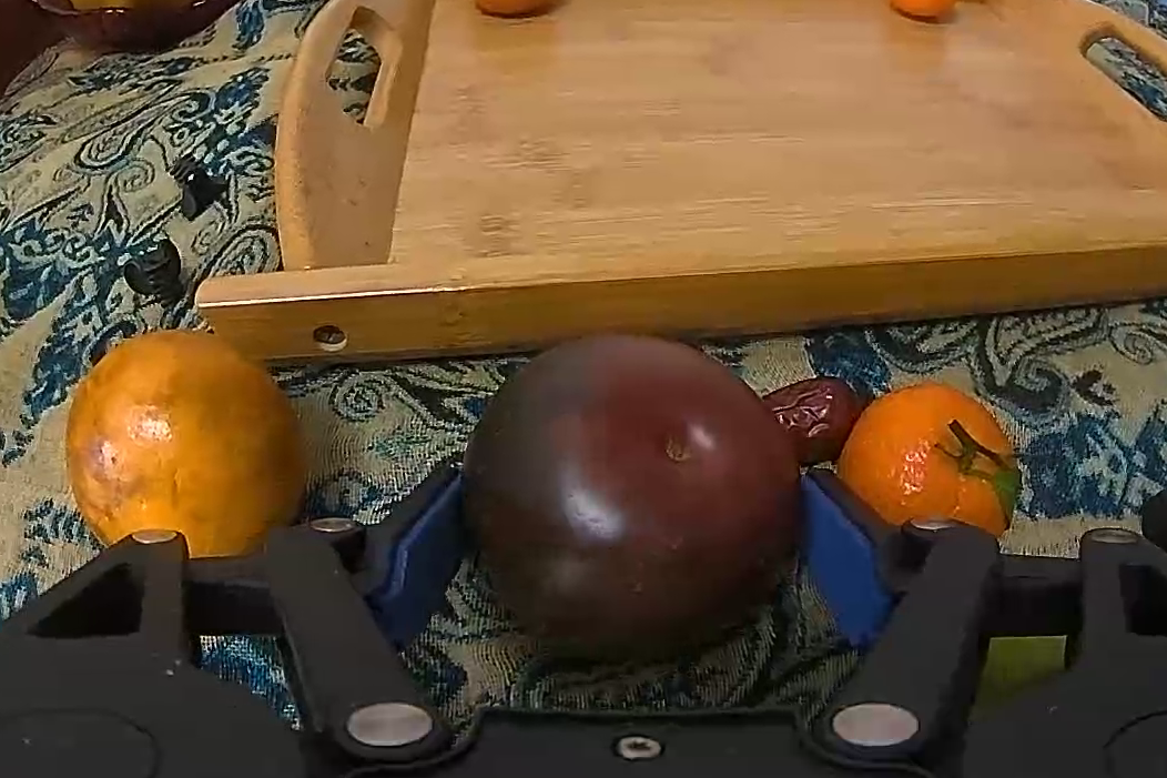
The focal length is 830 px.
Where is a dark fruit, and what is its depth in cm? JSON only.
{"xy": [631, 484], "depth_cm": 12.6}
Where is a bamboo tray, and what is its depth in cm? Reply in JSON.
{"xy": [711, 143], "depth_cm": 27.5}
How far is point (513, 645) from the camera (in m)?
0.15
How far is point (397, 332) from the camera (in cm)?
19.1
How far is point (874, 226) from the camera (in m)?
0.24
